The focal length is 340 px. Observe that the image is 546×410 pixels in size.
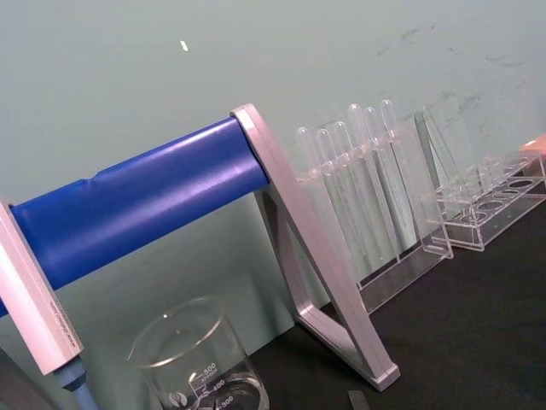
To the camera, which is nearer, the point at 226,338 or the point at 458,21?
the point at 226,338

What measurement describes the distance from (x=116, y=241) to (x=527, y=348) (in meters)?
0.390

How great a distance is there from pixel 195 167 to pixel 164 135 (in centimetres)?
17.8

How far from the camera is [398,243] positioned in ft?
1.770

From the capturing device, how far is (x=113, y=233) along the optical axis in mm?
252

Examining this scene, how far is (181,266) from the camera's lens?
440mm

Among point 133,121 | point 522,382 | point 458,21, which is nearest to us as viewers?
point 522,382

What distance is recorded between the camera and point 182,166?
0.904 feet

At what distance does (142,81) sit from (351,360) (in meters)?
0.411

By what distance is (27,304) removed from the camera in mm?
211

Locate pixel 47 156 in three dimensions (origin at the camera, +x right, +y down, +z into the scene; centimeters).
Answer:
(-26.3, -5.0, 38.6)

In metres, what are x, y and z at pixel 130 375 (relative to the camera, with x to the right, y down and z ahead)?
(-0.184, 0.224, 0.425)

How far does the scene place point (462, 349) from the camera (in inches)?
13.63

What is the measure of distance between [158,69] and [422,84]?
1.419 feet

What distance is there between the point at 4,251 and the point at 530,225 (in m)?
0.602

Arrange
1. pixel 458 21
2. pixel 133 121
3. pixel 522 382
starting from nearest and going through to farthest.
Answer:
pixel 522 382 < pixel 133 121 < pixel 458 21

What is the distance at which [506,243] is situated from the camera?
0.465m

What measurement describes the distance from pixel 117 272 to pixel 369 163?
0.385 meters

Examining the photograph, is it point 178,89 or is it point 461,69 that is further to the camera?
point 461,69

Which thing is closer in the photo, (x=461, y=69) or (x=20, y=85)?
(x=20, y=85)

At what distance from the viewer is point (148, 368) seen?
0.307 metres

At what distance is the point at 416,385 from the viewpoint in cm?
33.0

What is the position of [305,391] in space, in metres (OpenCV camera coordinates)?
(0.035, 0.214, 0.373)
